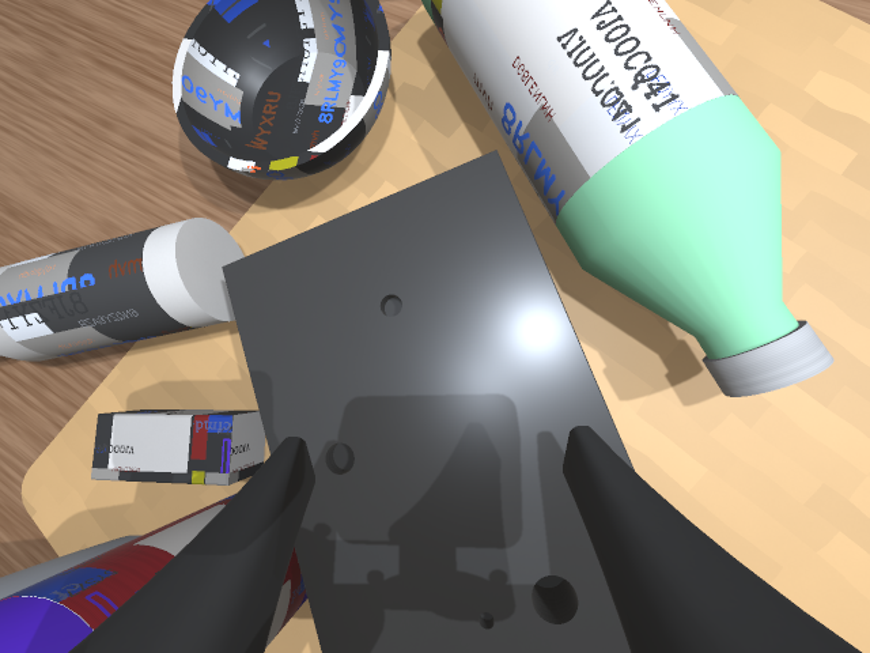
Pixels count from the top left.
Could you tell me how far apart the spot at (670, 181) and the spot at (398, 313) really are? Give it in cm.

approximately 9.4 centimetres

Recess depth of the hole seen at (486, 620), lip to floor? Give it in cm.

approximately 0.5 centimetres

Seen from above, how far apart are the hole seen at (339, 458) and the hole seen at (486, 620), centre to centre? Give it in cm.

approximately 7.1 centimetres

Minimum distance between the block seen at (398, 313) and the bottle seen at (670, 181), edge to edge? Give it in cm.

approximately 0.8 centimetres

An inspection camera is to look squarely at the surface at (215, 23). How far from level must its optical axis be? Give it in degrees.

approximately 10°

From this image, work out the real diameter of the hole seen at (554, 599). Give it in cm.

approximately 1.4 centimetres

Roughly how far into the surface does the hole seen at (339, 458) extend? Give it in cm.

approximately 0.7 centimetres

